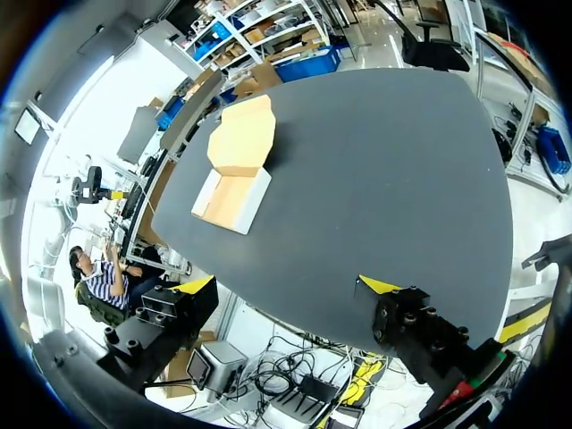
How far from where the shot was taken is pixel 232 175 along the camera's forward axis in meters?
0.49

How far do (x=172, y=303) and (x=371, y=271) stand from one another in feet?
0.82

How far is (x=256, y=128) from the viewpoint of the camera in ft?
1.28

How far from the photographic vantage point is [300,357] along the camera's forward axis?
0.79 m

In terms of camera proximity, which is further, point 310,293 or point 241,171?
point 241,171

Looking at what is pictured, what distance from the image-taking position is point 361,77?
1.358ft

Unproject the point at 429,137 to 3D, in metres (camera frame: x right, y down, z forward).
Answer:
(0.268, -0.148, 0.259)

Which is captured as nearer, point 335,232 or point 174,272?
point 335,232

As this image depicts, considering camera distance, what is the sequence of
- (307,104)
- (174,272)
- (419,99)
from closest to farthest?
(419,99)
(307,104)
(174,272)

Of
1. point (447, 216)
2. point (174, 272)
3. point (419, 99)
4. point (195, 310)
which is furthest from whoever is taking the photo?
point (174, 272)

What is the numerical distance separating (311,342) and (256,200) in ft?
2.75

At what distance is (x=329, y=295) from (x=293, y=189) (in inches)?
8.21

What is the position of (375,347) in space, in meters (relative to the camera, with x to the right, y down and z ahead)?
(0.121, 0.183, 0.192)

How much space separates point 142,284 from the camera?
1.15m

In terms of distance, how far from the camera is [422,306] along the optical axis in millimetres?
61

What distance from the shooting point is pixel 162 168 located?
4.192 ft

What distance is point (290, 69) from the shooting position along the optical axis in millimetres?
1937

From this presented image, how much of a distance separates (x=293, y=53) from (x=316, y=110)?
2391 mm

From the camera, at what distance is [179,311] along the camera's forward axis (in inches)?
2.52

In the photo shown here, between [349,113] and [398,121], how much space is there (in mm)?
117

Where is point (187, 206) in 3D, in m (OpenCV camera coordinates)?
(-0.341, -0.028, 0.570)

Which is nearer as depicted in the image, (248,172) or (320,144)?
(320,144)

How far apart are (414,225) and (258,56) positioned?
10.512 feet
